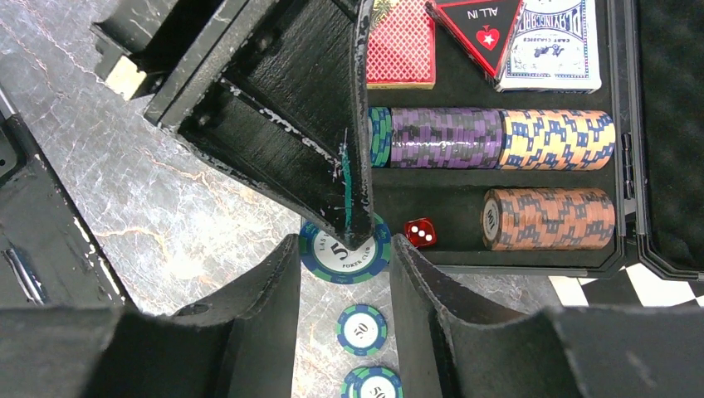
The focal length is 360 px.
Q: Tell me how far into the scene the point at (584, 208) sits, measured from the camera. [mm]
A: 213 mm
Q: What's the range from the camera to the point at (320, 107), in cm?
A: 11.3 cm
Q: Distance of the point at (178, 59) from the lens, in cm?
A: 10.0 cm
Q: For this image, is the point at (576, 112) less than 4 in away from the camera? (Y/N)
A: N
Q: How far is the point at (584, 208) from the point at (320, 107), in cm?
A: 18.3 cm
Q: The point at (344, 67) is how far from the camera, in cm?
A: 10.8 cm
